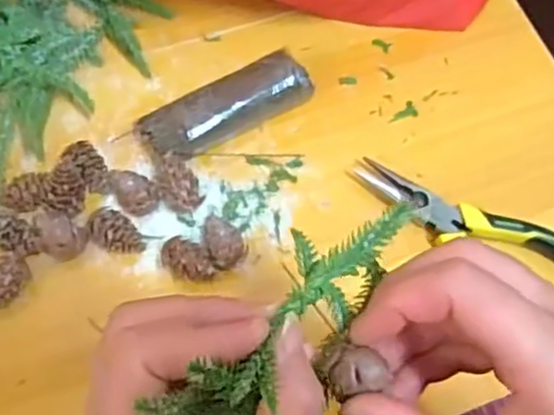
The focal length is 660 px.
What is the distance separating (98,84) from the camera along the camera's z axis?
1.509 ft

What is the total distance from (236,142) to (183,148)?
44mm

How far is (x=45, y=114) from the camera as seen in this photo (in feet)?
1.457

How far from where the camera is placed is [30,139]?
428 millimetres

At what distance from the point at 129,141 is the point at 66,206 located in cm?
6.3

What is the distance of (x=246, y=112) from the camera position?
42.4 cm

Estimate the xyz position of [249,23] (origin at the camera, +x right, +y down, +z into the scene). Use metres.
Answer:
(-0.019, -0.132, 0.479)

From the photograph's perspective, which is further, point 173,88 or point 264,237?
point 173,88

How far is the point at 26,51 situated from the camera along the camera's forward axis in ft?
1.439

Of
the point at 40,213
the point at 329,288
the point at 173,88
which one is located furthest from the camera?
the point at 173,88

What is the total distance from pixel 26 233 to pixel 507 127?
317mm

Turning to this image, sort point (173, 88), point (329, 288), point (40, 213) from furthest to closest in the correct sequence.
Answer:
point (173, 88) > point (40, 213) > point (329, 288)

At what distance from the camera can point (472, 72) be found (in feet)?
1.538

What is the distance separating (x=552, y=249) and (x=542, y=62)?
0.480 ft

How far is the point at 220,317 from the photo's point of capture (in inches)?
7.77

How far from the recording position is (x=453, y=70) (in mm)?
470

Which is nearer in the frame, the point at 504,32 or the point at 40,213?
the point at 40,213

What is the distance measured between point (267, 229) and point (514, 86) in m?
0.201

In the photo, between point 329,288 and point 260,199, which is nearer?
point 329,288

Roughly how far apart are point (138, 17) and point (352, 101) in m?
0.166

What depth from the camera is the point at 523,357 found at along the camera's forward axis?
186 millimetres

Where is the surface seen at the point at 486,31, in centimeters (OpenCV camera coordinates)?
(15.2, -12.7, 48.2)

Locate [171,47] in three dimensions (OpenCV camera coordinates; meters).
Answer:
(-0.074, -0.113, 0.472)
